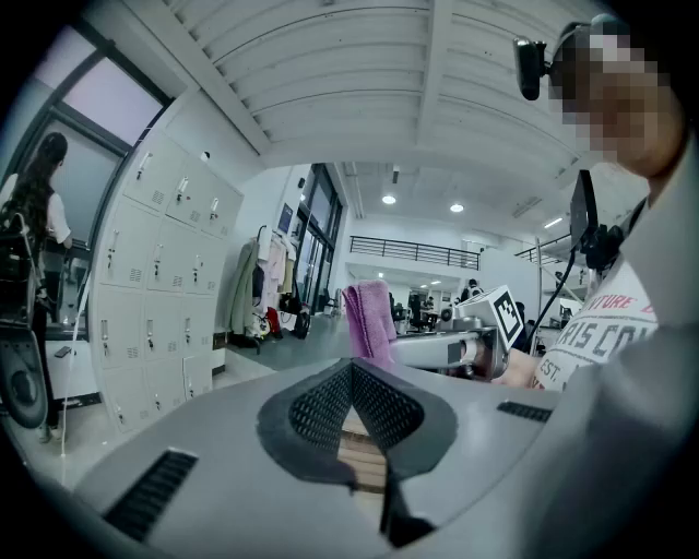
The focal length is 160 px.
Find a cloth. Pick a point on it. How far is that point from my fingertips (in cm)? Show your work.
Where the fingertips would meet: at (362, 354), depth ≈ 11.0 cm
Cloth: at (369, 319), depth ≈ 14.6 cm
Forward = object depth - fingertip depth = 14.6 - 11.0 = 3.6 cm
Right of the fingertips ≈ 0.9 cm
Down from the fingertips ≈ -1.7 cm
Distance = √(forward² + right² + down²) = √(3.6² + 0.9² + (-1.7)²) = 4.1 cm
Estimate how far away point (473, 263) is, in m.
5.738
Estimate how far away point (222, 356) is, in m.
1.508
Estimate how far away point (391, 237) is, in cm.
624.5
